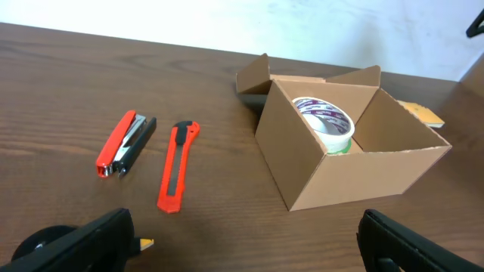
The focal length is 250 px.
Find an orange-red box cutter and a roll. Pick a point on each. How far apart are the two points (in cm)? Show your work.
Orange-red box cutter: at (185, 129), depth: about 34.1 cm
Roll: at (330, 121), depth: about 32.1 cm
Difference in the image plane: about 19.4 cm
Depth difference = 34.1 - 32.1 = 2.0 cm
Straight-line distance = sqrt(difference in the image plane^2 + depth difference^2) = sqrt(19.4^2 + 2.0^2) = 19.5 cm
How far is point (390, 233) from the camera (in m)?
0.07
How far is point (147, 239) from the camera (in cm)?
22.7
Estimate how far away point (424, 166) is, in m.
0.28
